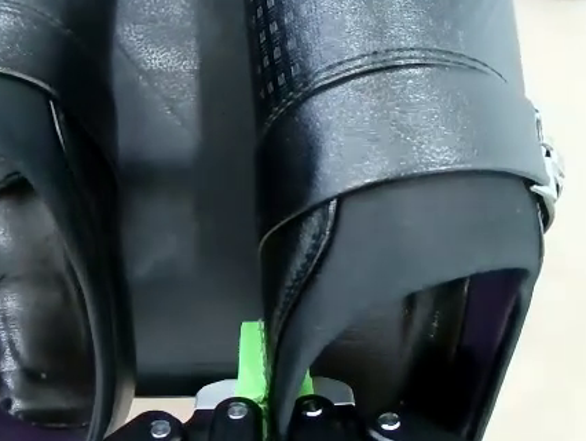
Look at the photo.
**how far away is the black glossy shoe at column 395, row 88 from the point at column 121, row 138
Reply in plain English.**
The 3D distance between the point at column 121, row 138 and the black glossy shoe at column 395, row 88 comes to 133 millimetres.

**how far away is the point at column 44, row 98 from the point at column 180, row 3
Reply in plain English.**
The 3D distance between the point at column 180, row 3 and the point at column 44, row 98 comes to 98 millimetres.

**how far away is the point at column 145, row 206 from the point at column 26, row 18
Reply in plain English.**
The 3D distance between the point at column 26, row 18 and the point at column 145, row 206 comes to 103 millimetres.

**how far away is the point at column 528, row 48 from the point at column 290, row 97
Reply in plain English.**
The 3D distance between the point at column 290, row 97 and the point at column 528, row 48 comes to 311 millimetres.

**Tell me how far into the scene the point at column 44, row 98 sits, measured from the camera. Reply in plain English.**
The image puts the point at column 44, row 98 at a depth of 105 millimetres.

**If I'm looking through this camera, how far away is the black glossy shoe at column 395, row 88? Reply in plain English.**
From the viewpoint of this photo, the black glossy shoe at column 395, row 88 is 92 millimetres away.

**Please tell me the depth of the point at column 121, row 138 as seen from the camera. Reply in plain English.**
The point at column 121, row 138 appears at a camera distance of 190 millimetres.

